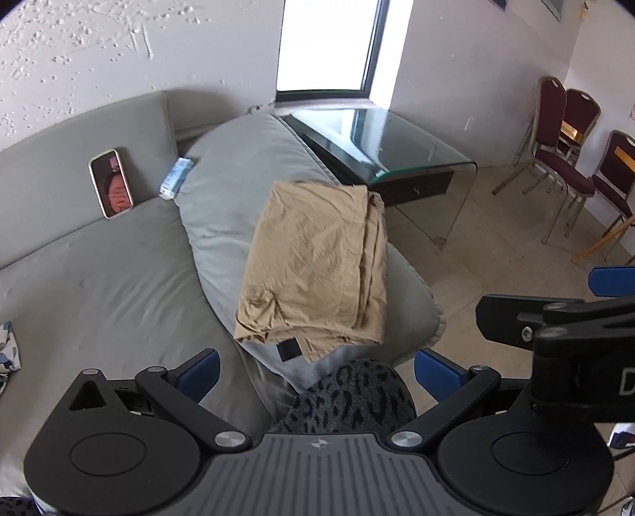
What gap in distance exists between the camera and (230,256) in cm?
49.3

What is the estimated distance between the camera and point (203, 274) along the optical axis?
50.6 centimetres

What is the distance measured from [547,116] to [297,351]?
5.531 feet

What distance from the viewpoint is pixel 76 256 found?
50.3 centimetres

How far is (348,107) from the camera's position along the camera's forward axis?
3.629 feet

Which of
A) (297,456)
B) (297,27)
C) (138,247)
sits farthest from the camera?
(297,27)

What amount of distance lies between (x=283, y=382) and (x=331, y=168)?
0.632 meters

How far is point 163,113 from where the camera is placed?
61.7 centimetres

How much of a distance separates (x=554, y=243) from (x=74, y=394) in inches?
83.84

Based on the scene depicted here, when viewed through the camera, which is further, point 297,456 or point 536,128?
point 536,128

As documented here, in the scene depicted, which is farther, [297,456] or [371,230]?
[371,230]

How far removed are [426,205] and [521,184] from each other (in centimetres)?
143.7

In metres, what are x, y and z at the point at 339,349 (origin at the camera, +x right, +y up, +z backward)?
(0.029, -0.121, -0.388)

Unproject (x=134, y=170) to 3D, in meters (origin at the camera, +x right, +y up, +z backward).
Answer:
(-0.446, 0.219, -0.619)

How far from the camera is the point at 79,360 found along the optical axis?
13.75 inches

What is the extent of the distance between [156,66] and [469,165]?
1.025 metres

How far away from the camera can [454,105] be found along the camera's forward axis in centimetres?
129.8

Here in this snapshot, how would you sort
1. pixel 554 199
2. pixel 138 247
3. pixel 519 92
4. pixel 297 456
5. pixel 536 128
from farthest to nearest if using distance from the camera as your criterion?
pixel 554 199 > pixel 519 92 > pixel 536 128 > pixel 138 247 > pixel 297 456

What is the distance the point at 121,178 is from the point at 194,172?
0.188 m

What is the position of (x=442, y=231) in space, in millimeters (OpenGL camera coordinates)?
(532, 116, -1207)

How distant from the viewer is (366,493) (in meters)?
0.042

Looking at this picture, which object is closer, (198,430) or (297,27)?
(198,430)

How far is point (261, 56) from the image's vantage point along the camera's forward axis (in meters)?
0.742
